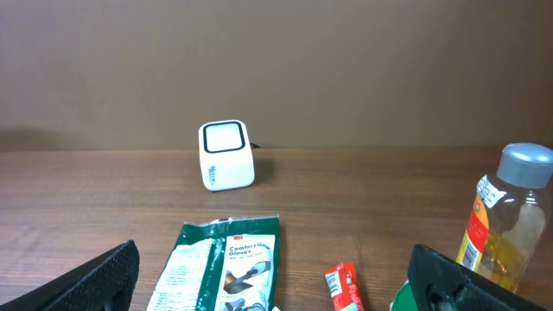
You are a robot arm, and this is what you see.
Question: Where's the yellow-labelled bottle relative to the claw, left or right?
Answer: right

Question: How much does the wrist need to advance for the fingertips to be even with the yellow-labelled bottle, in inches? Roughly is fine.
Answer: ~4 inches

